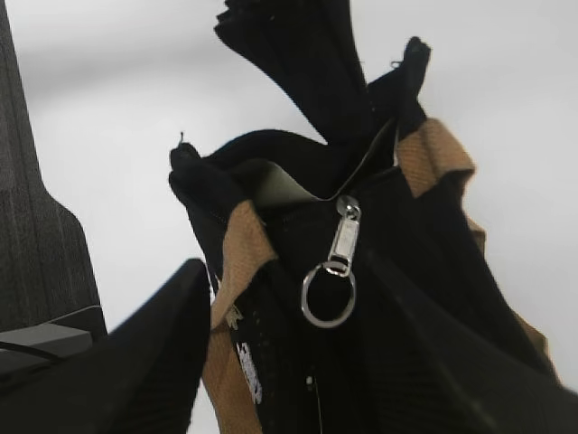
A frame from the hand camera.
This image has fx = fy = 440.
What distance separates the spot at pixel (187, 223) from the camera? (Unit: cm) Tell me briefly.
38.6 centimeters, roughly.

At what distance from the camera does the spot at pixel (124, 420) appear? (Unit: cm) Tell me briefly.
The spot at pixel (124, 420) sits about 5.9 centimeters away.

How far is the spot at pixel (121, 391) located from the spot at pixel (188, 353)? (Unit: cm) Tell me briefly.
About 3.5 centimeters.

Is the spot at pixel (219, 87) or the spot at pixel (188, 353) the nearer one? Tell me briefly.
The spot at pixel (188, 353), by the look of it.

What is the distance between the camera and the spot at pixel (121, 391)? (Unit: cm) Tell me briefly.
Roughly 6.3 centimeters.

